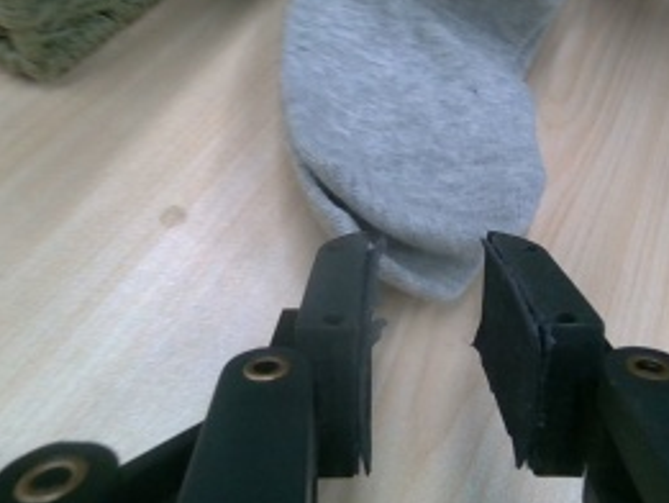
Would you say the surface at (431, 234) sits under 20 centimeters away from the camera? Yes
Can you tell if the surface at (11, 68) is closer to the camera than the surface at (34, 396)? No
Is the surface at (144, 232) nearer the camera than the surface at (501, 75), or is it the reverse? Going with the surface at (144, 232).
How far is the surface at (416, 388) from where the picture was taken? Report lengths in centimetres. Around 13.1 centimeters.
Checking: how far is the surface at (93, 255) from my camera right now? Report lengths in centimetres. About 13.4 centimeters from the camera.
